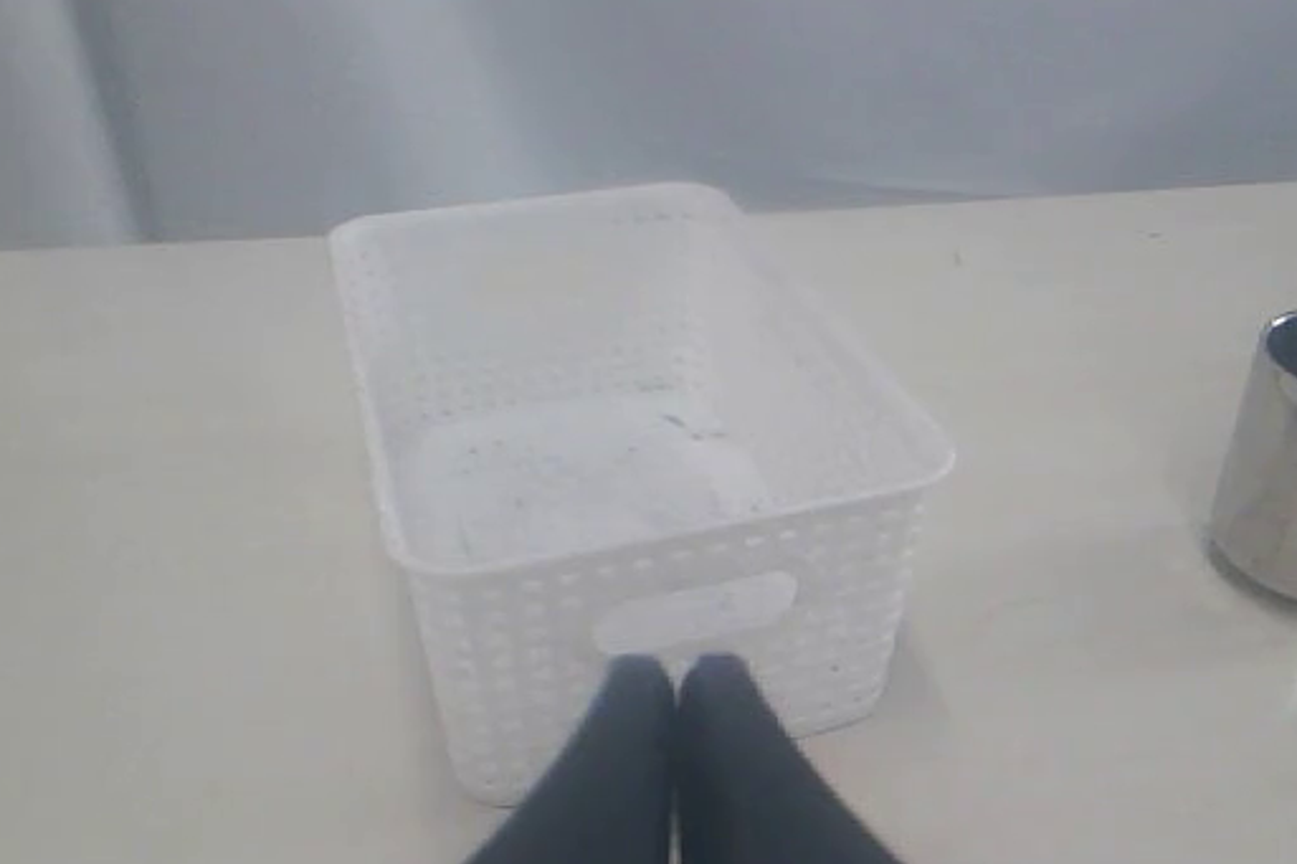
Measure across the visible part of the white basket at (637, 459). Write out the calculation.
Actual span ≈ 14.4 cm
Opposite edges: (382, 524), (909, 398)
Apparent span = √((909 - 382)² + (524 - 398)²) = 542 px
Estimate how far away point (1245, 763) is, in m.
0.36
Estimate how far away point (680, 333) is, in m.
0.50
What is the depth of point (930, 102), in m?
0.87
